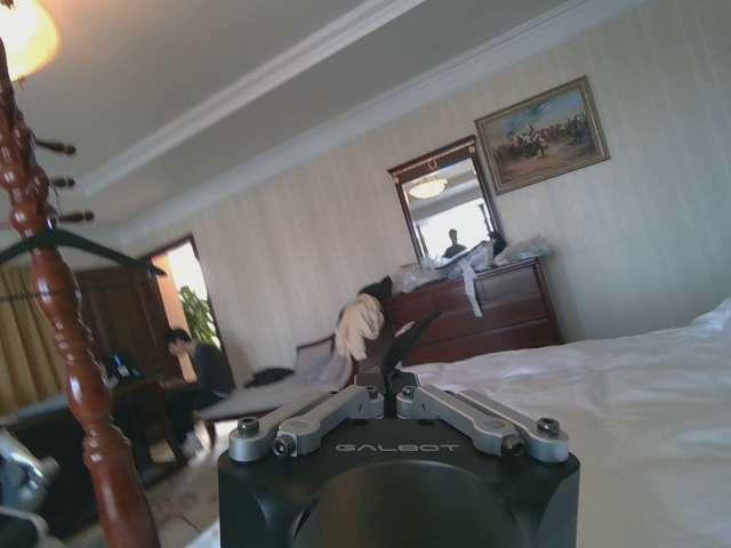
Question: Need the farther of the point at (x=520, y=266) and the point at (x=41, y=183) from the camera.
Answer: The point at (x=520, y=266) is the farther one.

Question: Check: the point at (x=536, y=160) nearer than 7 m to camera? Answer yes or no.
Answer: yes

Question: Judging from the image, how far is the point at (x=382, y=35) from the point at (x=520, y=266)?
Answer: About 1.75 m apart.

